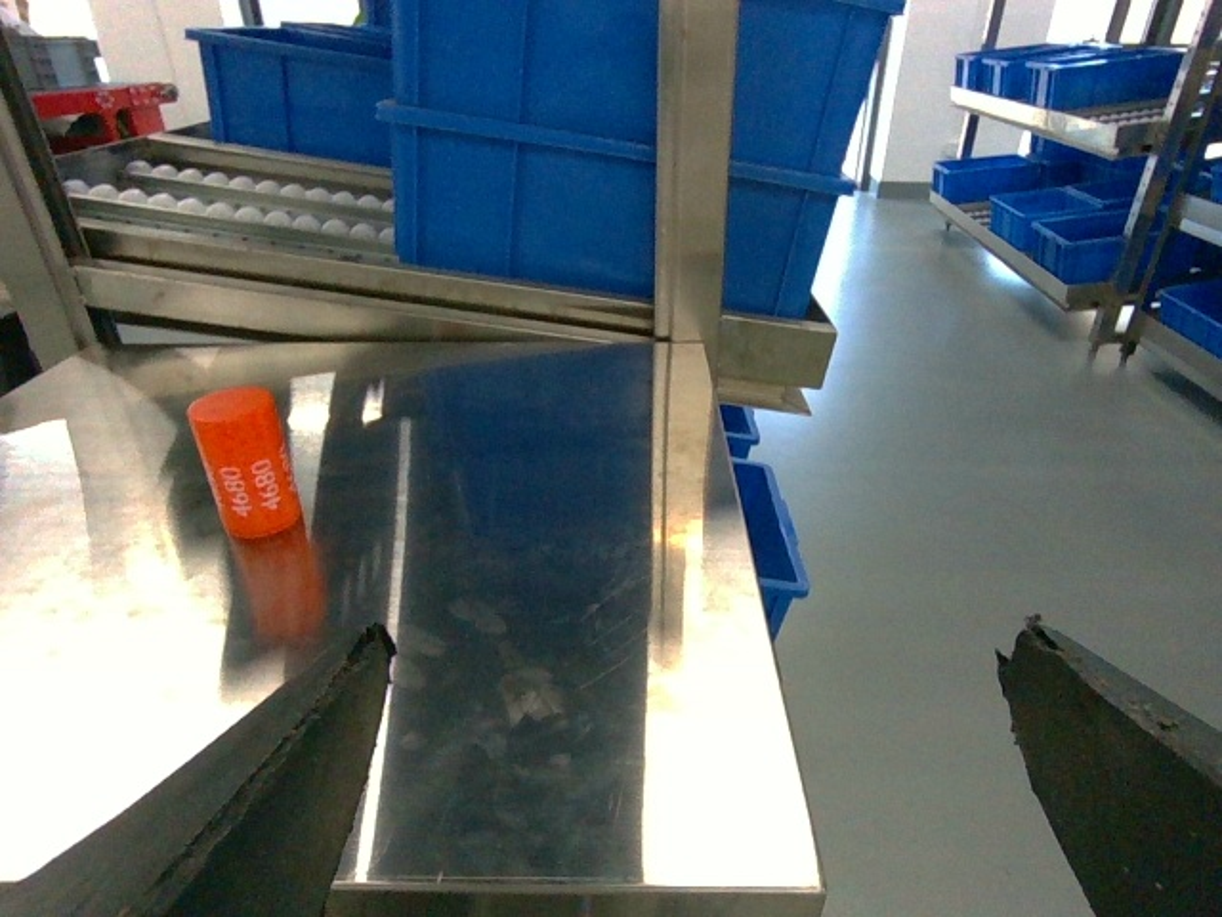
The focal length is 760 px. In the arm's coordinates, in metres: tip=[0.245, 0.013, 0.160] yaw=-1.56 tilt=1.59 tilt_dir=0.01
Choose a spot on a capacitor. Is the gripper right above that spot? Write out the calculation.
Capacitor: pixel (245, 463)
Going straight down, the gripper lands: below the image
Gap right in the image ~ -0.233 m
Gap up in the image ~ 0.310 m
Image right, in the arm's axes = (cos(yaw), sin(yaw)) = (cos(-1.56), sin(-1.56)) = (0.011, -1.000)
Image up, in the arm's axes = (-sin(yaw), cos(yaw)) = (1.000, 0.011)
Move = gap right * image right + gap up * image up = -0.233 * (0.011, -1.000) + 0.310 * (1.000, 0.011) = (0.307, 0.236) m
New position = tip + move = (0.245, 0.013) + (0.307, 0.236) = (0.552, 0.249) m
Distance to move = sqrt(0.307**2 + 0.236**2) = 0.387 m
Lined up (within 0.02 m)? 0.387 >= 0.02, so no
